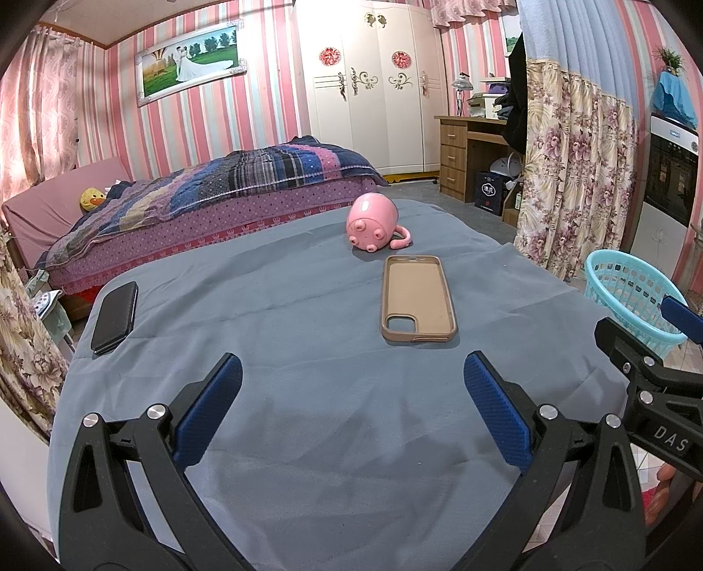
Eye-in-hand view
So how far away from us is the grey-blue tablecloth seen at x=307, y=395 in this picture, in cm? Approximately 21.1 cm.
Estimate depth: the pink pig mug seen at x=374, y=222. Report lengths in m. About 0.382 m.
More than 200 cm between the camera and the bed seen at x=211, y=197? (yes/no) No
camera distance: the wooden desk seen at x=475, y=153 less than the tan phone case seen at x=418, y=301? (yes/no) No
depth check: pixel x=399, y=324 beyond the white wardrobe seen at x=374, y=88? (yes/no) No
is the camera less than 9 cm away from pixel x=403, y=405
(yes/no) No
